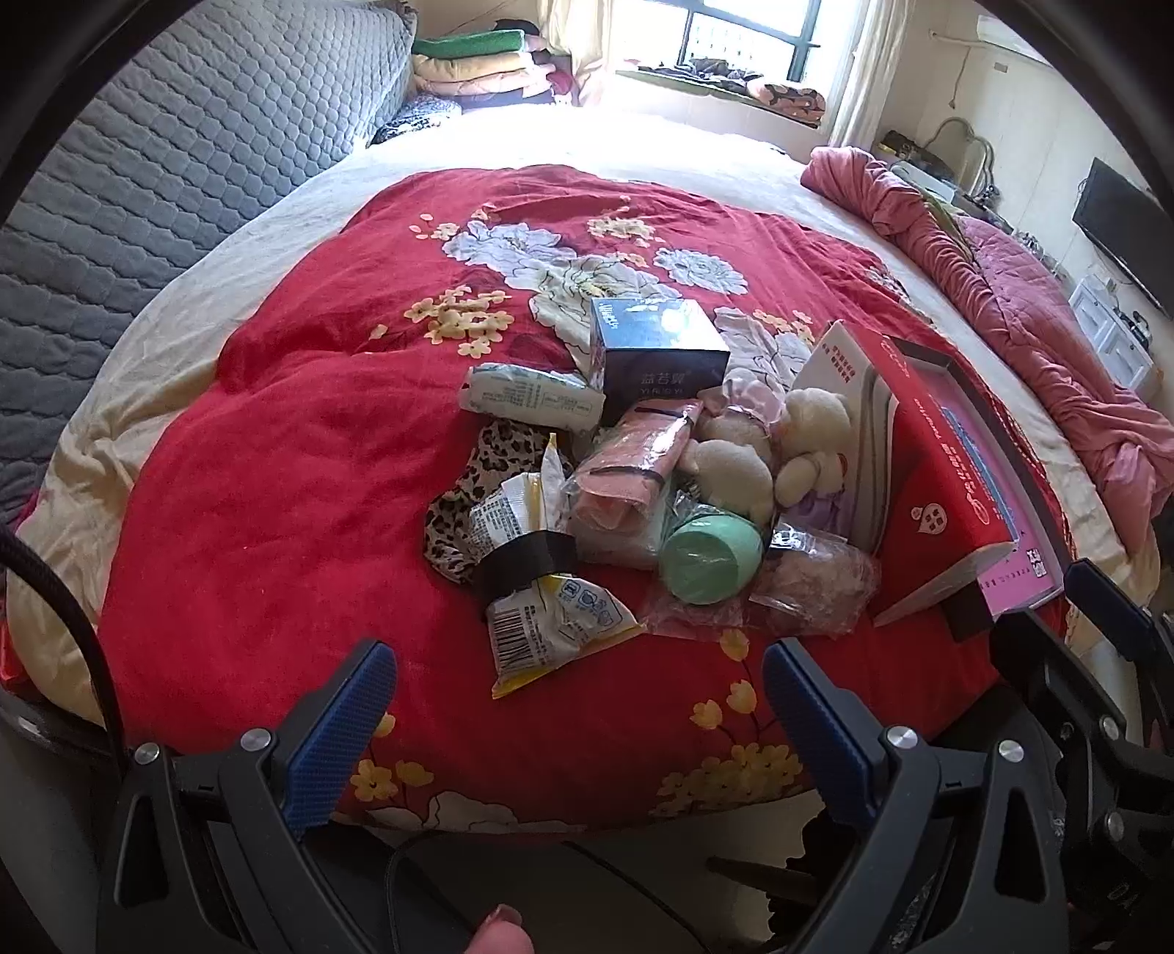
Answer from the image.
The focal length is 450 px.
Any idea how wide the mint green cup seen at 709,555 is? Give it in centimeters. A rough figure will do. 5 centimeters
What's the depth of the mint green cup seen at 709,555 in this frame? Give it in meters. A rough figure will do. 0.19 meters
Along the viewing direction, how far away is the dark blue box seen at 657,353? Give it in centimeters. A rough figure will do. 23 centimeters
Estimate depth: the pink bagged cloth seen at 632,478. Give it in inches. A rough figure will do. 8 inches
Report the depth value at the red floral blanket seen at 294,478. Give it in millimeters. 223 millimeters
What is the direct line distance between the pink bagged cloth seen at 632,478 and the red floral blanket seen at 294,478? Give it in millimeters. 191 millimeters
